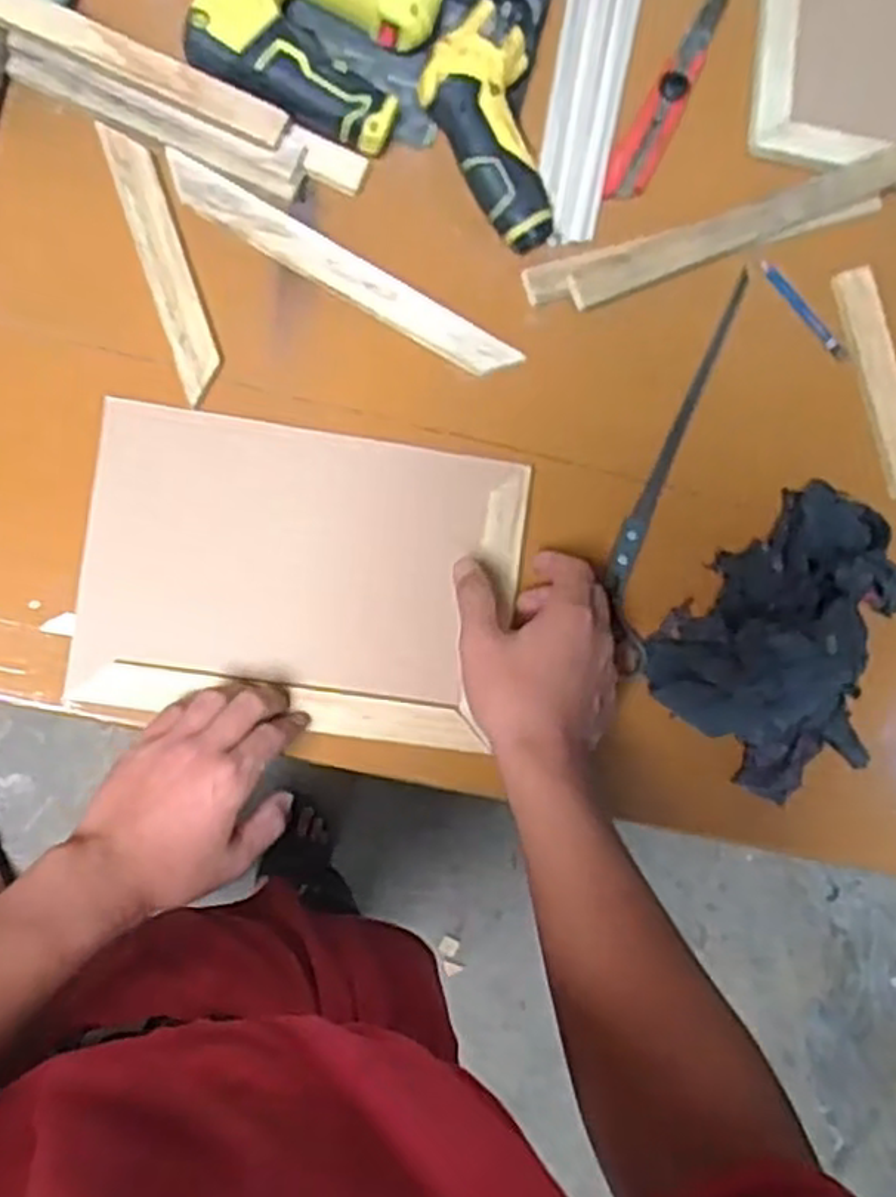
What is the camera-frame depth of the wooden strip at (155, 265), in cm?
65.4
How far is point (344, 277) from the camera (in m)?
0.67
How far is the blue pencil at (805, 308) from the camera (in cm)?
72.2
